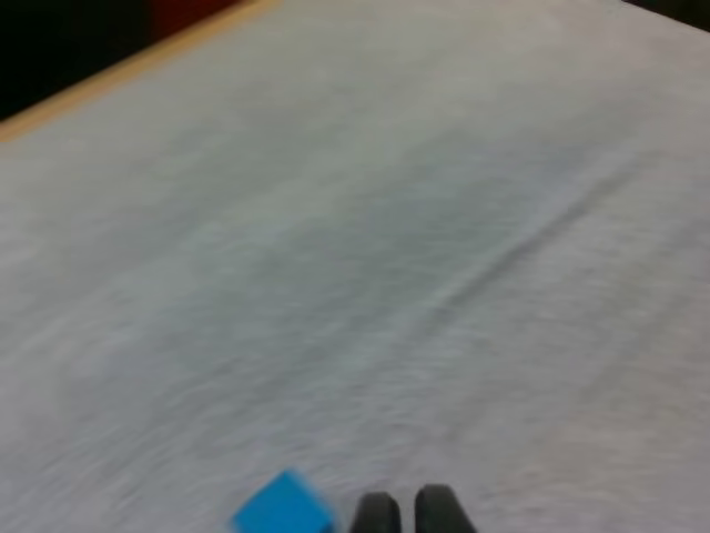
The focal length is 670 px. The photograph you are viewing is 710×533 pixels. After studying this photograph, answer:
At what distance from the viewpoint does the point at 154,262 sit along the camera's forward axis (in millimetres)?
472

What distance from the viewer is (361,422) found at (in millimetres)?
384

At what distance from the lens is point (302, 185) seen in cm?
49.8

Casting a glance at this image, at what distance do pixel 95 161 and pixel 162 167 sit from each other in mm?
58

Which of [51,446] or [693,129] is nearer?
[51,446]

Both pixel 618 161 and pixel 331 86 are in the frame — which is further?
pixel 331 86

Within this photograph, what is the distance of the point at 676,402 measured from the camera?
36.7 cm

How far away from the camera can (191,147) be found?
0.54m

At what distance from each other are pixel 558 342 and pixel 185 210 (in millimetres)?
279

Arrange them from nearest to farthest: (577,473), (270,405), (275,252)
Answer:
(577,473) → (270,405) → (275,252)

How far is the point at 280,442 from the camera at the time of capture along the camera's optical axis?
385 mm

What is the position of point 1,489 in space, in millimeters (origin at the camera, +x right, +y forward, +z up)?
(-209, 387, -120)

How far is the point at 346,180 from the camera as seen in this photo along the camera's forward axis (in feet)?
1.63

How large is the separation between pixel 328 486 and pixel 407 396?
66 mm

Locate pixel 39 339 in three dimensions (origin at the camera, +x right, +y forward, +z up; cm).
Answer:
(-21.5, 44.4, -4.0)

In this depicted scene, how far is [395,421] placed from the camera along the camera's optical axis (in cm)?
38.1

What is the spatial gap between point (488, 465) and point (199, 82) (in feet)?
1.34
